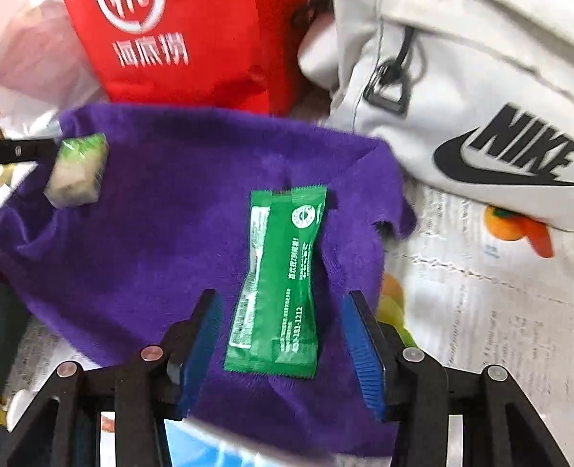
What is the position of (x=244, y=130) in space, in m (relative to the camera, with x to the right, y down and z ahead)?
(-0.035, -0.085, 0.235)

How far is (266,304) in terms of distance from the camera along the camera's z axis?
17.5cm

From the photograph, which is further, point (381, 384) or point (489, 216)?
point (489, 216)

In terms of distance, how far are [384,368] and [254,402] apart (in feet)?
0.336

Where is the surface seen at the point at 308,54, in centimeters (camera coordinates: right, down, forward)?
(1.8, -14.5, 21.0)

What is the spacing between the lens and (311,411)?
0.128 metres

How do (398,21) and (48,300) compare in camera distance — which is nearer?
(398,21)

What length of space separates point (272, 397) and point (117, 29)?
321mm

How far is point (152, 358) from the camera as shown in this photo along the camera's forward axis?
0.072 meters

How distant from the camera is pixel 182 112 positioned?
9.52 inches

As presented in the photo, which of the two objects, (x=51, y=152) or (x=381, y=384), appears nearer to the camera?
(x=381, y=384)

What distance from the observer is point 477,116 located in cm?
15.5

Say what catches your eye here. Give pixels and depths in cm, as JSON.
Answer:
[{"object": "towel", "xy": [161, 231], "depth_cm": 21.6}, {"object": "tissue pack", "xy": [76, 168], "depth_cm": 22.5}, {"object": "fruit-print tablecloth", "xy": [493, 303], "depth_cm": 17.5}, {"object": "green sachet", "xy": [281, 284], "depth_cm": 17.9}, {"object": "white Nike bag", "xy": [493, 86], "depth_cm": 13.8}]

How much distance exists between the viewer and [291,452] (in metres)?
0.102

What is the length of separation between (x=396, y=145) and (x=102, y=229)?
0.816 ft

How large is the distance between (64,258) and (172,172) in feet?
0.415

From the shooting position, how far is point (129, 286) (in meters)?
0.193

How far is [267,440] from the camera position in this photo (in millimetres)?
113
